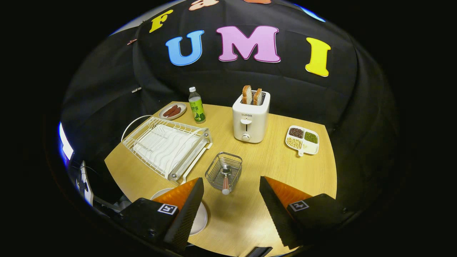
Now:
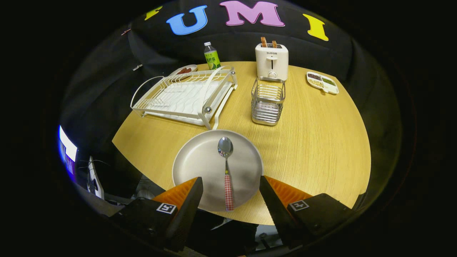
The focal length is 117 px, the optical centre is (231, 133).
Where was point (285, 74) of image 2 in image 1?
[260, 135]
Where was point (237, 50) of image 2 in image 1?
[225, 94]
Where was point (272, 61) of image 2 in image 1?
[246, 124]
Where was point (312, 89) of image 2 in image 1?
[287, 151]
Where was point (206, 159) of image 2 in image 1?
hidden
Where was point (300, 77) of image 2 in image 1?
[279, 134]
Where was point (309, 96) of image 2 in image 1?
[279, 161]
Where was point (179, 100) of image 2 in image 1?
[161, 147]
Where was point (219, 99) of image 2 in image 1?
[190, 159]
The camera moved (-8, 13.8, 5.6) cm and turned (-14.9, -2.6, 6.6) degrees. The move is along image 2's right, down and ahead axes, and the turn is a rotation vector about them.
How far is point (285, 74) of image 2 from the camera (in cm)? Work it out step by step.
In image 1: (260, 135)
Lens distortion: too large to triangulate
Depth by eye ≈ 34.5 cm
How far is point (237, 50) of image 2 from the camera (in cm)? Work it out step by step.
In image 1: (225, 94)
Lens distortion: too large to triangulate
Depth by eye ≈ 56.7 cm
